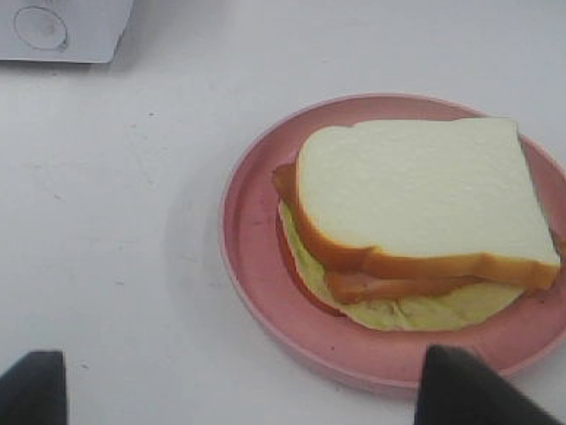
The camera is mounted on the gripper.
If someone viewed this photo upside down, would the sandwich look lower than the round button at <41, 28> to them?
no
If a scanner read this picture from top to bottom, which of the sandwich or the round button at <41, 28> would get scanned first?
the round button
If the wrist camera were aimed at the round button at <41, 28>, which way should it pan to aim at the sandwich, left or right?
right
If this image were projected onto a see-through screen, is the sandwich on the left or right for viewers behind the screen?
left
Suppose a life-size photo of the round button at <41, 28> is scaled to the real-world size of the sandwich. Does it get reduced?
no
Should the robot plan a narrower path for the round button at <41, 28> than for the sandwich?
yes
